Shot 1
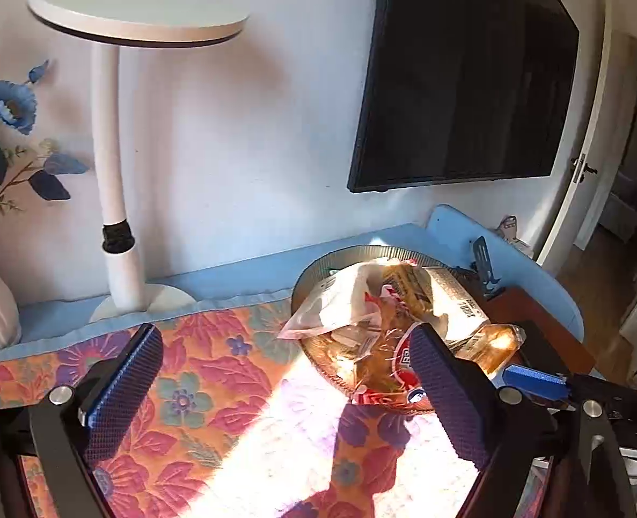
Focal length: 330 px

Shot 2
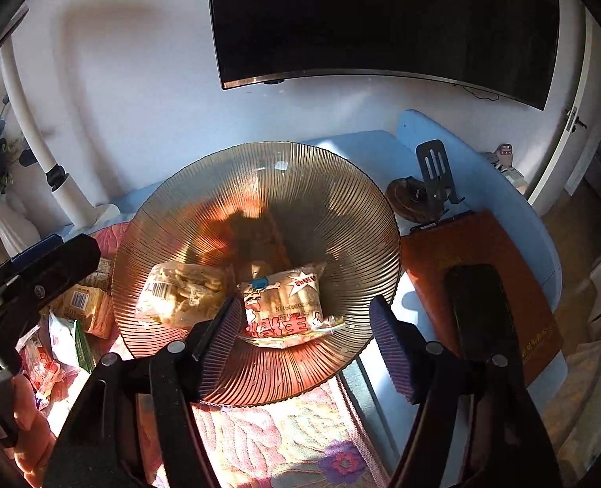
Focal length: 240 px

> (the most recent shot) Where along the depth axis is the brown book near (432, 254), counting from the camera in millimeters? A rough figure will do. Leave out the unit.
246
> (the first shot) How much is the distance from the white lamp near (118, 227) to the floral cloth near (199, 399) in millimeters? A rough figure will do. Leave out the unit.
208
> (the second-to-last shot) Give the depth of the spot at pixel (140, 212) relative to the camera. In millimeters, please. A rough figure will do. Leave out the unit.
394
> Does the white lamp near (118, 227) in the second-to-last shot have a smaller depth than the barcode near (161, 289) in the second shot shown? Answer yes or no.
No
